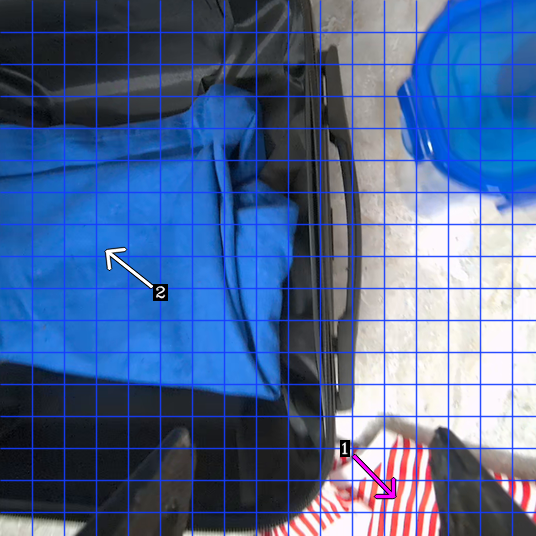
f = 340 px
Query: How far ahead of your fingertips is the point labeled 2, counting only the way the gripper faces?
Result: 180 millimeters
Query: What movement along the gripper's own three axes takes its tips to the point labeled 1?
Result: right by 74 millimeters, down by 203 millimeters and forward by 102 millimeters
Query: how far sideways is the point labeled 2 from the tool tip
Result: left by 151 millimeters
